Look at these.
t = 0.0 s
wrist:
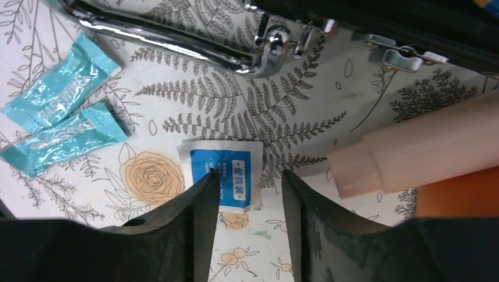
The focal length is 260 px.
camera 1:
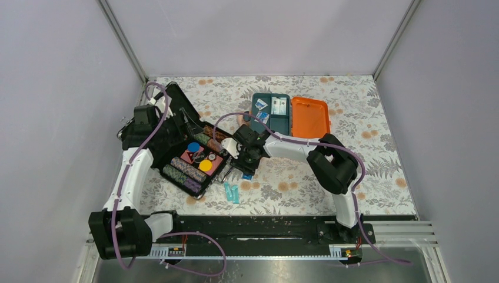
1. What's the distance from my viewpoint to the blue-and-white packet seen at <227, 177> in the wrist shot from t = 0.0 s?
15.2 cm
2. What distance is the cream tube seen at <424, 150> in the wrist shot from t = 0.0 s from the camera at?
11.1 cm
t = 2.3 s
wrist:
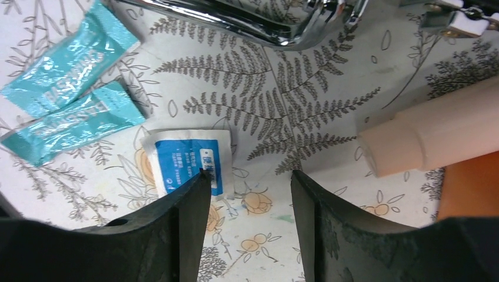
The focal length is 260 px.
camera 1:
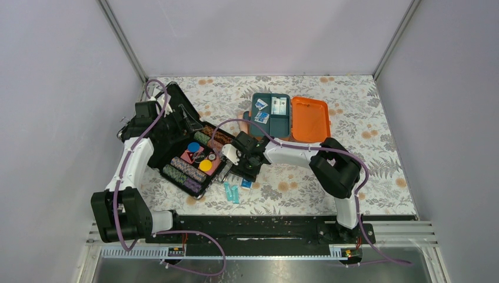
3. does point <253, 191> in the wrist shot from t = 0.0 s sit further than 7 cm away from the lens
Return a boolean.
true
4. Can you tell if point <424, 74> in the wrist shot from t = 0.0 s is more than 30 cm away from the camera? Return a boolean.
false
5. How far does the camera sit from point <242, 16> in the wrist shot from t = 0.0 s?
11.8 cm
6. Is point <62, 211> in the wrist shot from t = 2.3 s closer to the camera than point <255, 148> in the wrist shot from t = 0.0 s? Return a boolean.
false
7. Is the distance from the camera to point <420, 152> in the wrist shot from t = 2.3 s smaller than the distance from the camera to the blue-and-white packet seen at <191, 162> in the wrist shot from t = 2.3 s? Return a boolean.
true
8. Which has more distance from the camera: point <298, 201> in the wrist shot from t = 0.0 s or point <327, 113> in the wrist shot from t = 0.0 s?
point <327, 113> in the wrist shot from t = 0.0 s
